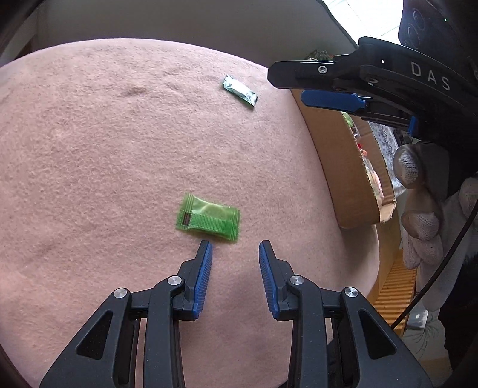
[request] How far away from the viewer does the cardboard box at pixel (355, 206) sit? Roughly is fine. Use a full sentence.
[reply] In this image, the depth of the cardboard box at pixel (355, 206) is roughly 19 cm.
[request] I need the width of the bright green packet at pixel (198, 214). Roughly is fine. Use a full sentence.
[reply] Width-wise, the bright green packet at pixel (198, 214) comes in at 2 cm.
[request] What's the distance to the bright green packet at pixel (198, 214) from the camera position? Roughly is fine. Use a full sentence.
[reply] The bright green packet at pixel (198, 214) has a depth from the camera of 12 cm.
